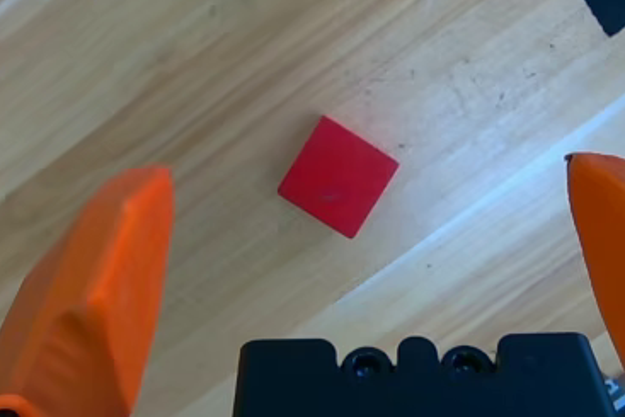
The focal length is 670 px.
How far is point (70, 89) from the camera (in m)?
0.329
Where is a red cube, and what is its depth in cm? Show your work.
Pixel: (341, 174)
Endpoints: (313, 216), (361, 140)
Size in pixels = √((361 - 313)² + (216 - 140)²) = 90 px
Actual size ≈ 3.9 cm
Distance = focal length · actual size / size in pixels = 670 · 3.9 / 90 = 29.0 cm
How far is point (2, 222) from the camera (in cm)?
33.3
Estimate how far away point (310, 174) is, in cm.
29.0
